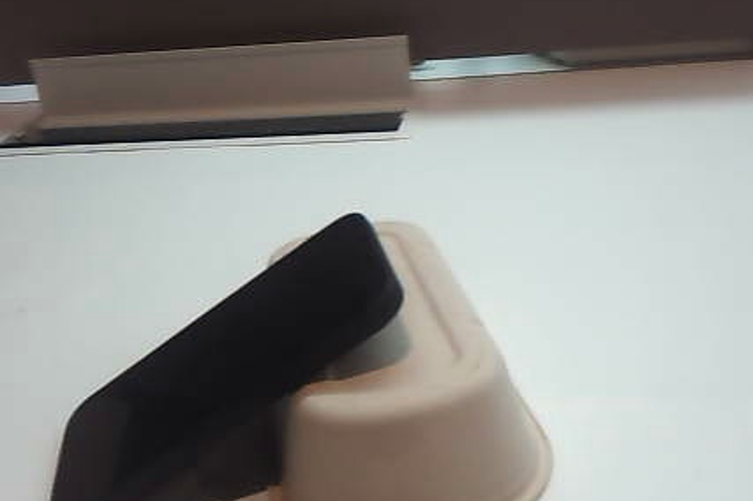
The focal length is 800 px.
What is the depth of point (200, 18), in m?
0.768
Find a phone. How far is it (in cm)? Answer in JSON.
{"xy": [228, 378], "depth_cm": 31.1}
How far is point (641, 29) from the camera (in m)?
0.740
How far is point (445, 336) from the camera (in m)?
0.317
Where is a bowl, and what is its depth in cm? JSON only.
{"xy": [422, 447], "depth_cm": 28.7}
